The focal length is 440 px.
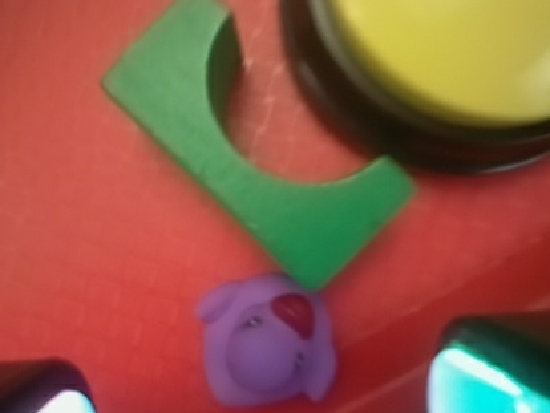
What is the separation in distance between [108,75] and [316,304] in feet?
0.212

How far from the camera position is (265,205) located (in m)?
0.086

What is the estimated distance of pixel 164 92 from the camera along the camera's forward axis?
0.284 ft

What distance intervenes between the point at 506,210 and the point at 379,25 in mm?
61

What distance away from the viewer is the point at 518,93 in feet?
0.269

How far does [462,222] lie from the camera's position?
4.46 inches

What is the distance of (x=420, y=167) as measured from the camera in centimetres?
11.0

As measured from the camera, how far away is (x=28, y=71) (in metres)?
0.120

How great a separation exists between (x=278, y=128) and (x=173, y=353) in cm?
6.6

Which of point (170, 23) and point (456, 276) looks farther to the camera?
point (456, 276)

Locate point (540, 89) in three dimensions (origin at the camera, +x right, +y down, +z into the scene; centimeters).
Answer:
(5.0, -2.2, 8.2)

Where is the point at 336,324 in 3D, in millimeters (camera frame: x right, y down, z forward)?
(16, 30, 112)

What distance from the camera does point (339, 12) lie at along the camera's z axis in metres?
0.088

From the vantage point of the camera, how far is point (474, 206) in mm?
114

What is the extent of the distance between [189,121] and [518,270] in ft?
0.288

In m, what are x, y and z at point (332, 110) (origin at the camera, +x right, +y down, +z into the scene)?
(0.014, -0.023, 0.107)

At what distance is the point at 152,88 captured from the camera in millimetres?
87

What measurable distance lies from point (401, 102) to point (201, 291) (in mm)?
67

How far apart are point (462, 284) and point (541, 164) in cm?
3.8

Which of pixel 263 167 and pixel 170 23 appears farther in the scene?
pixel 263 167

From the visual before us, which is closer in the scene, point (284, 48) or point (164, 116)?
point (164, 116)
